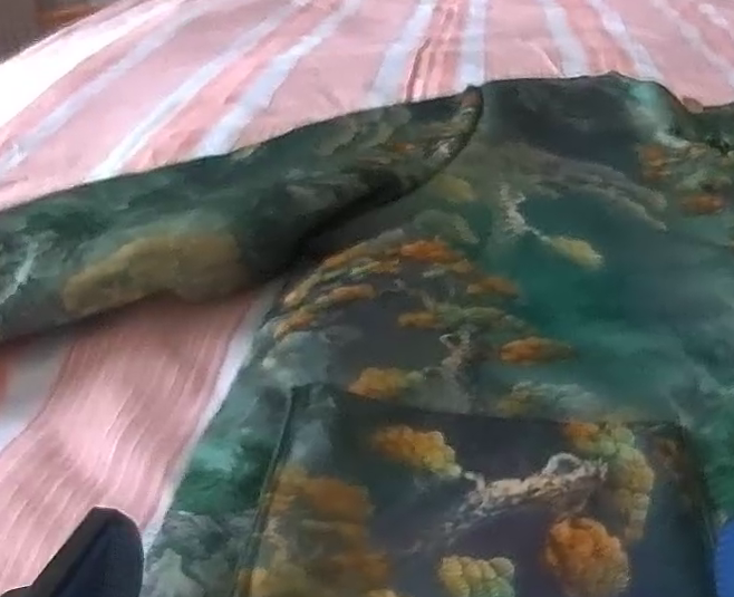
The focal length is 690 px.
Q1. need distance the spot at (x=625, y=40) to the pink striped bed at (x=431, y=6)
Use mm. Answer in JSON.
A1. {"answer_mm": 317}

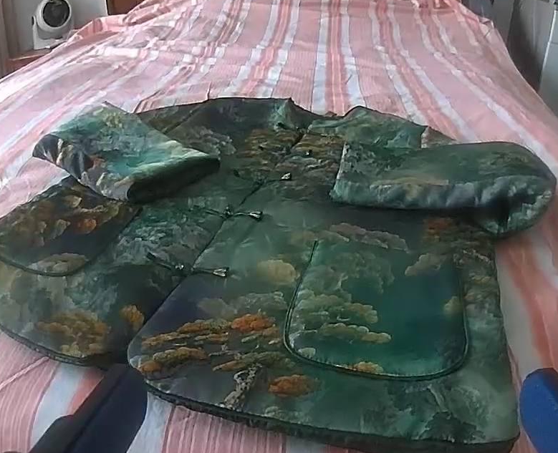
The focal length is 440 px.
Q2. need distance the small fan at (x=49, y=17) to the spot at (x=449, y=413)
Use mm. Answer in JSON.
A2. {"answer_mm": 2463}

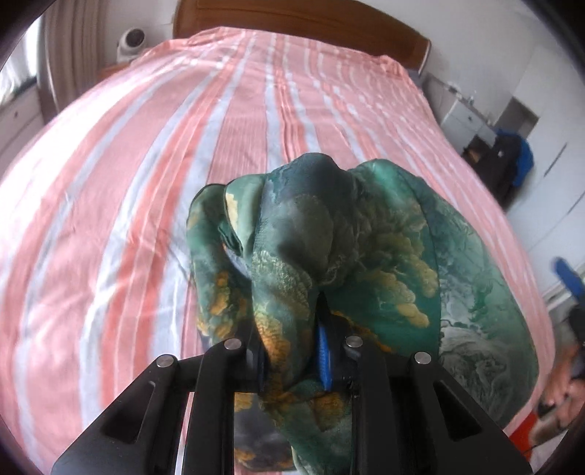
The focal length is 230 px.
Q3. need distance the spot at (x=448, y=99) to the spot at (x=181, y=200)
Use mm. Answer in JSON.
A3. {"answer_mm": 1883}

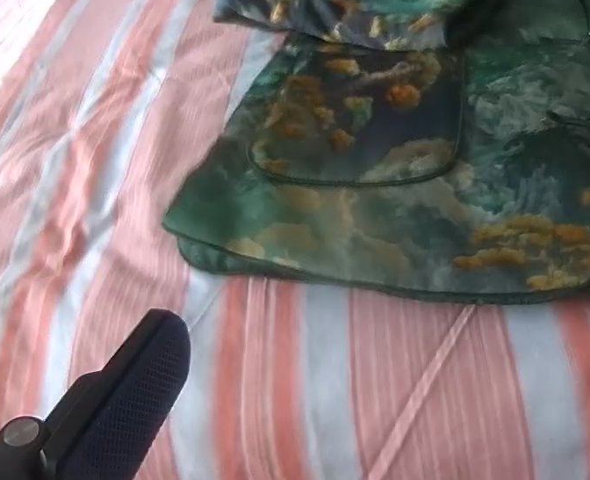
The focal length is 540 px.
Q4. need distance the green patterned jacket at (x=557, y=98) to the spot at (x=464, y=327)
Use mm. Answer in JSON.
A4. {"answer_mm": 174}

